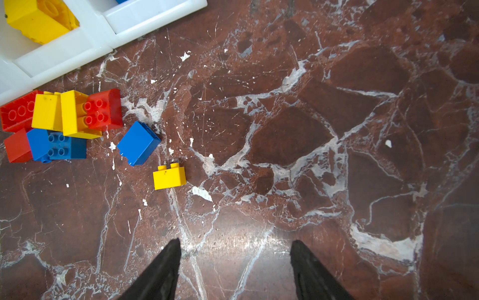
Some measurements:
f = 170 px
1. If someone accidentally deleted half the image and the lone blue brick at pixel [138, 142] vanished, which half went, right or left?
left
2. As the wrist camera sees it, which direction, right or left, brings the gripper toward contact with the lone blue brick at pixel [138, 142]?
left
